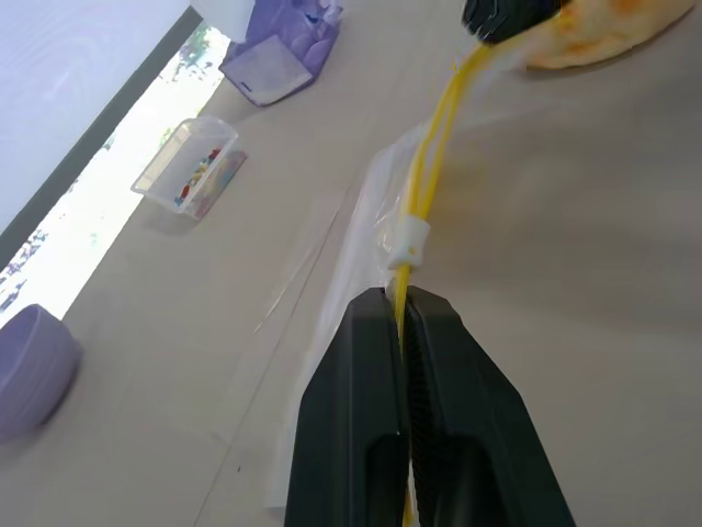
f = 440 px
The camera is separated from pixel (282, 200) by 340 mm.
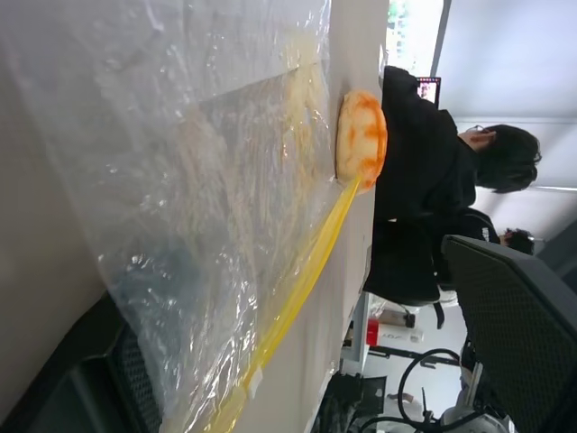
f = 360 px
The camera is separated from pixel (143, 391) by 70 mm.
